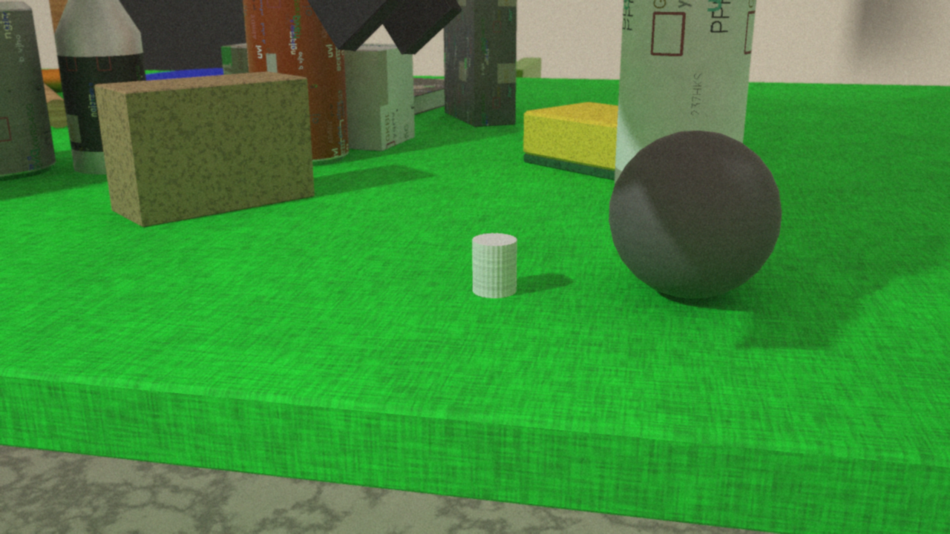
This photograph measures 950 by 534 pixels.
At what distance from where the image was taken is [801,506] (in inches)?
9.63

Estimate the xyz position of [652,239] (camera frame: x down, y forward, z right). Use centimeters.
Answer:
(-1.0, 32.2, 6.6)

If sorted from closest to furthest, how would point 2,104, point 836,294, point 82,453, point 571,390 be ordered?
point 571,390 → point 82,453 → point 836,294 → point 2,104

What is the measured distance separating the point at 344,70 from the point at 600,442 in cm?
42.2

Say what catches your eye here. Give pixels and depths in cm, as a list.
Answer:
- box (205,144): 46.4 cm

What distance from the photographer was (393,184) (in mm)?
547

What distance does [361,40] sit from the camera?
221mm

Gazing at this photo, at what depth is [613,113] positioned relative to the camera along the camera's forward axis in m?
0.588

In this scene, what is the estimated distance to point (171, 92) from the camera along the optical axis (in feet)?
1.459

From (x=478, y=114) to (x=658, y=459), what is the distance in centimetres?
54.3

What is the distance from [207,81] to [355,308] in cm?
20.2

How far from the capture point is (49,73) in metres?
0.985

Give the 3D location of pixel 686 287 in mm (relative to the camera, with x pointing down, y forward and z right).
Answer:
(8, 329, 81)

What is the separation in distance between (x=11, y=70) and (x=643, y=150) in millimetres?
420

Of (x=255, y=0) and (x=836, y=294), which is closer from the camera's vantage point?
(x=836, y=294)

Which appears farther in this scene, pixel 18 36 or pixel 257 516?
pixel 257 516

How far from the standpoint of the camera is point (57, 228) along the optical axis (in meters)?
0.451

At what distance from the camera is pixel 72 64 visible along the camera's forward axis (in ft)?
1.826
